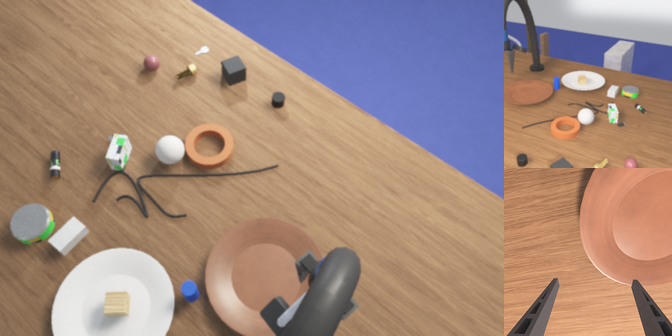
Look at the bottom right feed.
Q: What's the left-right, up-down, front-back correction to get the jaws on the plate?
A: right: 8.3 centimetres, up: 2.8 centimetres and forward: 10.8 centimetres
